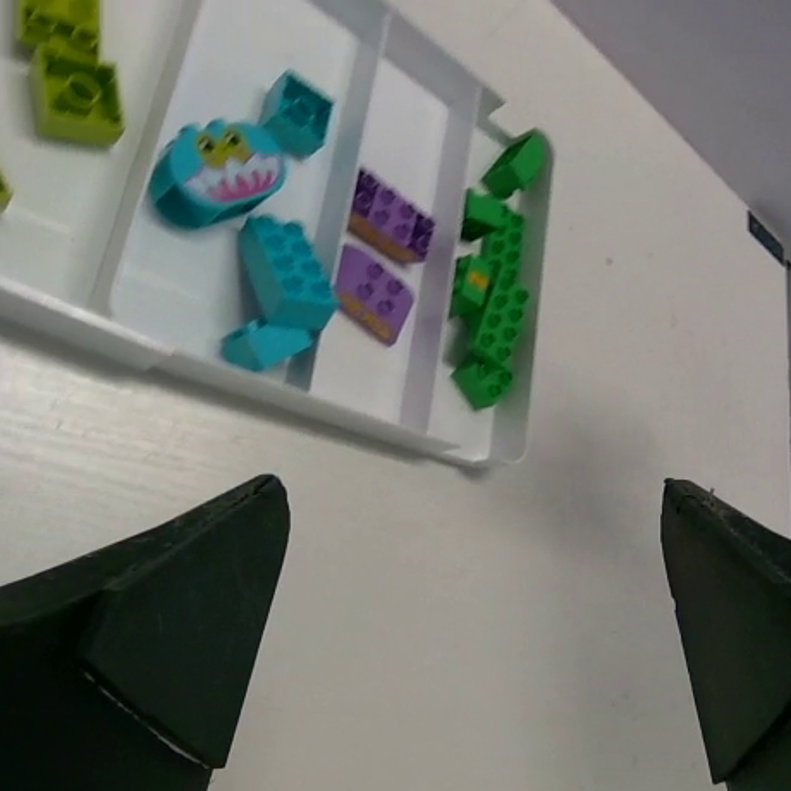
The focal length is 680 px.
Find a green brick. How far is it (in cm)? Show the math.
Pixel: (74, 91)
Edges: (78, 57), (78, 141)
Size in pixels = 141 - 57 = 84 px
Actual size ~ 3.6 cm
Depth = focal length * actual size / size in pixels = 680 * 3.6 / 84 = 29.1 cm
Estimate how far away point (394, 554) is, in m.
0.414
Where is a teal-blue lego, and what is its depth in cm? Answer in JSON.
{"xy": [296, 110], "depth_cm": 37.7}
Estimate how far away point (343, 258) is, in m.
0.392
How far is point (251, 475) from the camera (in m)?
0.358
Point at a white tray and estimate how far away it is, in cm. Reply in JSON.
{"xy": [79, 263], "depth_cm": 31.1}
